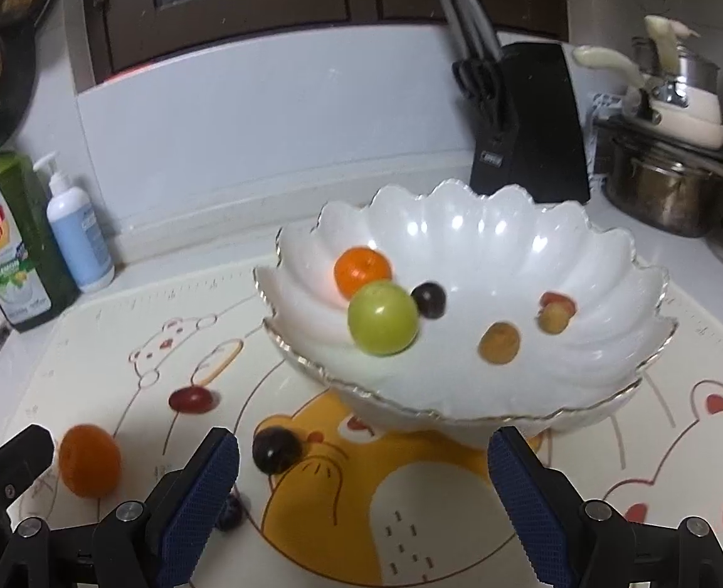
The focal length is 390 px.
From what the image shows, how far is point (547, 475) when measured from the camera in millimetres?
81

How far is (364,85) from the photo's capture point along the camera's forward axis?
1.491 ft

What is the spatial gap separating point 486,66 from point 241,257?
359mm

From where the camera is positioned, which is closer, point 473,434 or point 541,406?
point 473,434

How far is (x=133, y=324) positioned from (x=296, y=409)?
0.22 meters

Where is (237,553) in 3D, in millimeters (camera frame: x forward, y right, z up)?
(160, -65, -132)

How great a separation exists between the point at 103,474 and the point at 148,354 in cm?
14.2

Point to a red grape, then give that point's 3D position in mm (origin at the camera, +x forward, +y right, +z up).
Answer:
[192, 400], at (237, -114, -70)

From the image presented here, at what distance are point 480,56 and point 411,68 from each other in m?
0.10

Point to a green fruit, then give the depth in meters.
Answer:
[382,317], 0.246 meters

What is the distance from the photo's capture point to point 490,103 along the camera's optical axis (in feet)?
1.34

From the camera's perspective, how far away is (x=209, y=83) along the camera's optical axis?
401 mm

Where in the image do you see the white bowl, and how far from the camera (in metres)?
[596, 272], 0.279 metres

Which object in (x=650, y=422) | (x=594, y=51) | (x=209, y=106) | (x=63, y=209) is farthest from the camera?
(x=209, y=106)

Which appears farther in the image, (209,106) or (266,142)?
(266,142)

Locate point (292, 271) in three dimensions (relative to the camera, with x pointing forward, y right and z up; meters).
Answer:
(0.289, -0.052, 0.017)

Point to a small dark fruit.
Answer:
(230,513)

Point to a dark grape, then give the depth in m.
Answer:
(277, 449), 0.194 m

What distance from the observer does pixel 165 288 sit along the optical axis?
395 millimetres

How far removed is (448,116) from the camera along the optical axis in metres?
0.50

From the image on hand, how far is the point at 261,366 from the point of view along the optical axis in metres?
0.28

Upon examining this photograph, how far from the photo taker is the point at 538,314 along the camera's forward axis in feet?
0.94
